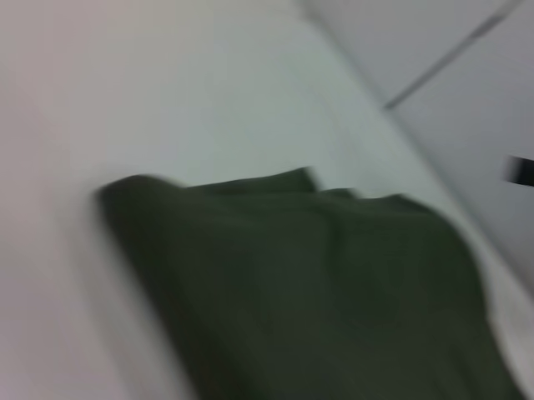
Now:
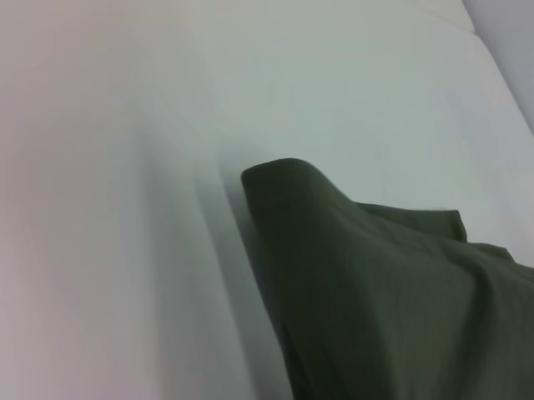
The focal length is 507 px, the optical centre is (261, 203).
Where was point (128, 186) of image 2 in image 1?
[19, 186]
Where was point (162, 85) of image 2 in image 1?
[34, 97]
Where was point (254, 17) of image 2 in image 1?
[111, 26]
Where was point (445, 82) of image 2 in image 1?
[300, 62]
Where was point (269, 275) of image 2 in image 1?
[163, 243]
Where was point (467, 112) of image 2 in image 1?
[324, 84]
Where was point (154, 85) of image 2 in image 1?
[27, 98]
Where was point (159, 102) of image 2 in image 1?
[34, 111]
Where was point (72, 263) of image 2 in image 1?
out of view
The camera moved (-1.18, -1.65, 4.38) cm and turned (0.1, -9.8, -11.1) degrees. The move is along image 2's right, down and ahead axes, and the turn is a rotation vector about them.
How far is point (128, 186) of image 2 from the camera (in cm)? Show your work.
Match in image 1: (19, 186)
Lens distortion: small
Corrected for the turn = (19, 186) rotated by (-0.1, 9.8, 11.1) degrees = (125, 153)
Disparity in y = 153 − 186 = -33 px
Pixels from centre = 153 − 203 = -50 px
Depth = (focal length × move down − pixels from centre × move ahead) / disparity = (507 × (-1.65) − (-50) × 4.38) / (-33) = (-836.55 − (-219)) / (-33) = -617.55 / (-33) = 18.7 cm
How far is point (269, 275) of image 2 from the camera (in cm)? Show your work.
Match in image 1: (163, 243)
Lens distortion: small
Corrected for the turn = (163, 243) rotated by (-0.1, 9.8, 11.1) degrees = (245, 232)
Disparity in y = 232 − 275 = -43 px
Pixels from centre = 232 − 203 = 29 px
Depth = (focal length × move down − pixels from centre × move ahead) / disparity = (507 × (-1.65) − 29 × 4.38) / (-43) = (-836.55 − 127.02) / (-43) = -963.57 / (-43) = 22.4 cm
